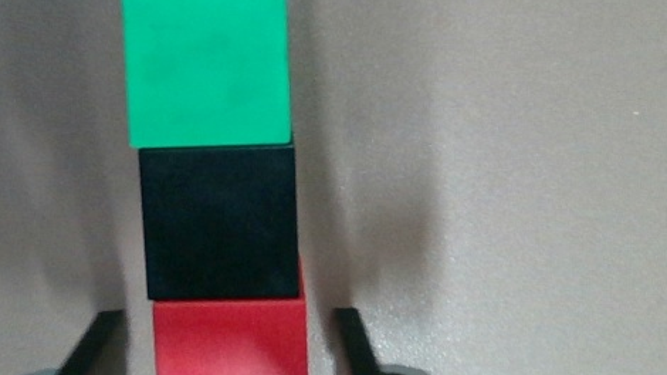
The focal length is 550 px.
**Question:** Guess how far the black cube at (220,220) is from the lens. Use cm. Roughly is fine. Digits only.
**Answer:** 11

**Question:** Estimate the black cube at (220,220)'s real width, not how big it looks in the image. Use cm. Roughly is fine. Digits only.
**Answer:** 3

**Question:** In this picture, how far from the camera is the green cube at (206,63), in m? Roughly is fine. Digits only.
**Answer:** 0.11

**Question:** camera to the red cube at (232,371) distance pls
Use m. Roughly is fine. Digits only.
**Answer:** 0.12

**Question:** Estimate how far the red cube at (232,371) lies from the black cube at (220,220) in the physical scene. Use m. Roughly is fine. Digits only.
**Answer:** 0.03

